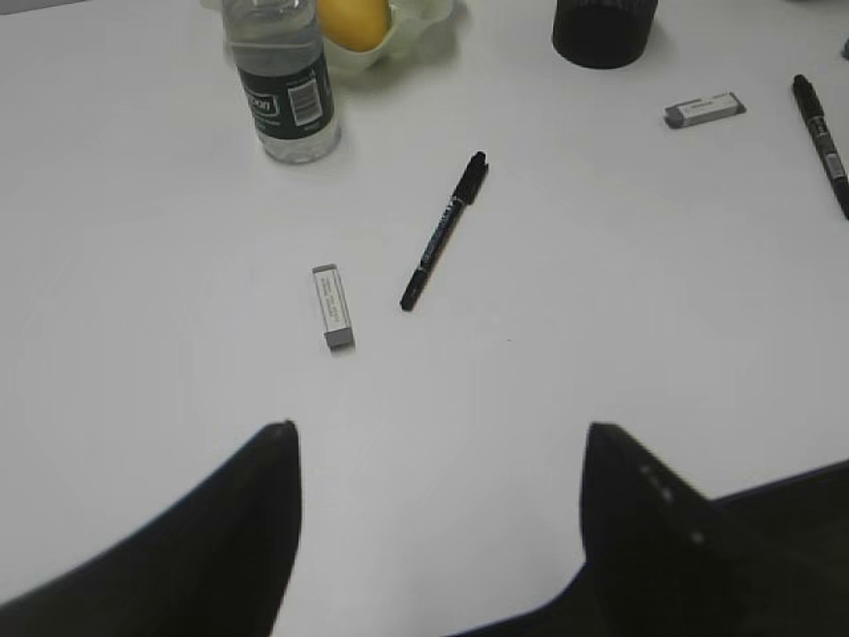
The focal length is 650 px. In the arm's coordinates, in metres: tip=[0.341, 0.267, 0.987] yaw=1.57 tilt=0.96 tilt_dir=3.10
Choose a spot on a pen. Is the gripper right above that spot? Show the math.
Pen: at (445, 230)
Where the gripper would land: (405, 633)
Offset right in the image ~ 0.018 m
Offset up in the image ~ 0.229 m
Image right, in the arm's axes = (cos(yaw), sin(yaw)) = (cos(1.57), sin(1.57)) = (0.001, 1.000)
Image up, in the arm's axes = (-sin(yaw), cos(yaw)) = (-1.000, 0.001)
Move = offset right * image right + offset up * image up = 0.018 * (0.001, 1.000) + 0.229 * (-1.000, 0.001) = (-0.229, 0.018) m
New position = tip + move = (0.341, 0.267) + (-0.229, 0.018) = (0.112, 0.285) m
Length of the move = sqrt((-0.229)**2 + 0.018**2) = 0.230 m
Lined up (within 0.02 m)? 0.230 >= 0.02, so no
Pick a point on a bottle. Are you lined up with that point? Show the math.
Bottle: at (281, 86)
Where the gripper would land: (405, 633)
Offset right in the image ~ -0.088 m
Offset up in the image ~ 0.298 m
Image right, in the arm's axes = (cos(yaw), sin(yaw)) = (cos(1.57), sin(1.57)) = (0.001, 1.000)
Image up, in the arm's axes = (-sin(yaw), cos(yaw)) = (-1.000, 0.001)
Move = offset right * image right + offset up * image up = -0.088 * (0.001, 1.000) + 0.298 * (-1.000, 0.001) = (-0.298, -0.088) m
New position = tip + move = (0.341, 0.267) + (-0.298, -0.088) = (0.043, 0.179) m
Length of the move = sqrt((-0.298)**2 + (-0.088)**2) = 0.311 m
Lined up (within 0.02 m)? 0.311 >= 0.02, so no
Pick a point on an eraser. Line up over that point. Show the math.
Eraser: at (333, 305)
Where the gripper would land: (405, 633)
Offset right in the image ~ -0.048 m
Offset up in the image ~ 0.169 m
Image right, in the arm's axes = (cos(yaw), sin(yaw)) = (cos(1.57), sin(1.57)) = (0.001, 1.000)
Image up, in the arm's axes = (-sin(yaw), cos(yaw)) = (-1.000, 0.001)
Move = offset right * image right + offset up * image up = -0.048 * (0.001, 1.000) + 0.169 * (-1.000, 0.001) = (-0.169, -0.048) m
New position = tip + move = (0.341, 0.267) + (-0.169, -0.048) = (0.172, 0.219) m
Length of the move = sqrt((-0.169)**2 + (-0.048)**2) = 0.176 m
Lined up already (within 0.02 m)? 0.176 >= 0.02, so no
